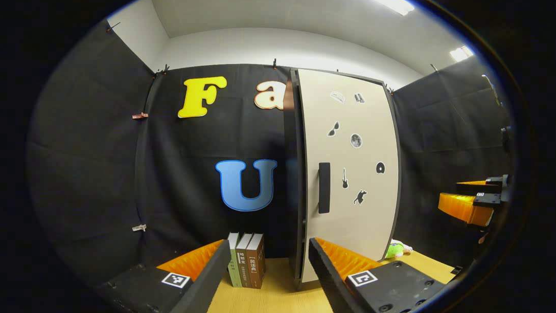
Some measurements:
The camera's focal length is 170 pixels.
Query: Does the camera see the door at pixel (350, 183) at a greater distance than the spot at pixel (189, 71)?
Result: No
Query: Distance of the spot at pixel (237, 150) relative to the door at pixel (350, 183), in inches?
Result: 24
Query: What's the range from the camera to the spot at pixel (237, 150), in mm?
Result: 862
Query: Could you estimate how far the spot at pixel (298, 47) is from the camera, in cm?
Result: 103
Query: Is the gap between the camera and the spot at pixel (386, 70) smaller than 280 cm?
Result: Yes
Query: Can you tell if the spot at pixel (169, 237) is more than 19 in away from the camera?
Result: Yes
